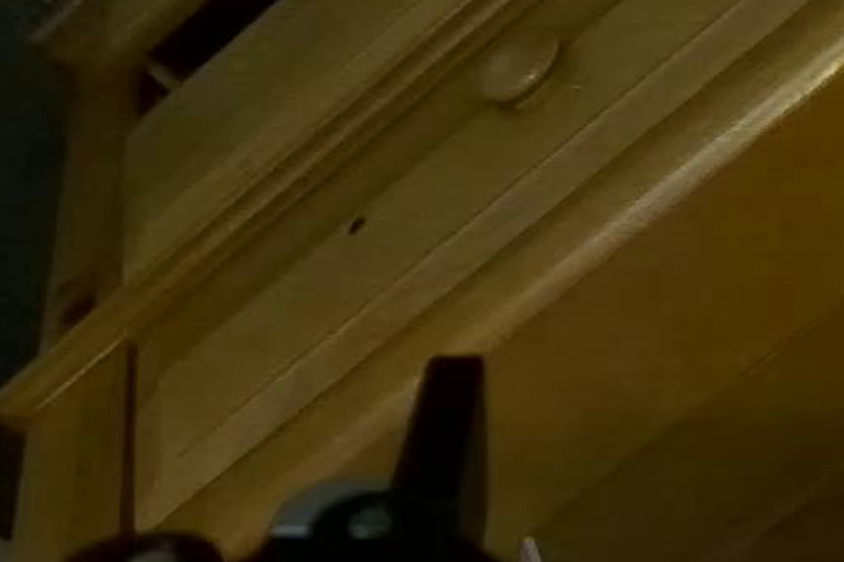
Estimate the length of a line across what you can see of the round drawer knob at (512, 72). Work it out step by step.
Real size ≈ 4.2 cm
Opposite edges: (485, 100), (550, 35)
Apparent size = √((550 − 485)² + (100 − 35)²) = 92 px
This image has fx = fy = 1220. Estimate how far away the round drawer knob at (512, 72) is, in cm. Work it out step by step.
Distance from the camera = focal length × real size / apparent size = 1220 × 4.2 / 92 = 55.7 cm
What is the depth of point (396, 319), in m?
0.50
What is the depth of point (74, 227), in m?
0.78
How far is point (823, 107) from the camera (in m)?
0.40
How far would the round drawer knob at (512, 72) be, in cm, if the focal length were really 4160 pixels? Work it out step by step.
Distance from the camera = focal length × real size / apparent size = 4160 × 4.2 / 92 = 189.9 cm
